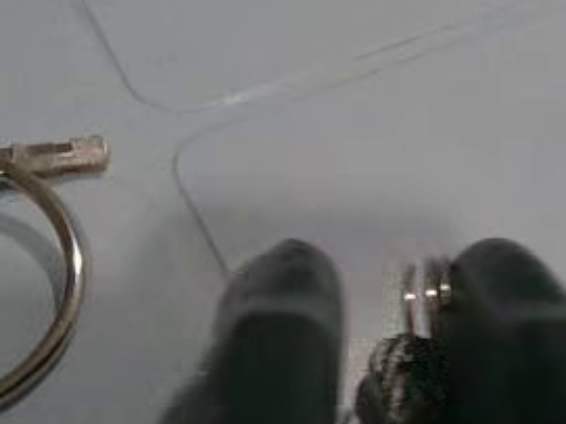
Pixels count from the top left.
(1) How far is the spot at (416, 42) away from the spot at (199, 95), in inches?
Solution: 1.7 inches
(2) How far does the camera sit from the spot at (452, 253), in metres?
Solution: 0.121 metres
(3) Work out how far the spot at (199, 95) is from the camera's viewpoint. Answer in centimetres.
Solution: 14.0 centimetres
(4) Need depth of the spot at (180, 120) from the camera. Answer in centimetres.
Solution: 13.5 centimetres
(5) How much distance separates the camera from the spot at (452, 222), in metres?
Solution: 0.125 metres
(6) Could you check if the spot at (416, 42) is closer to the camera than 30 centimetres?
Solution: Yes
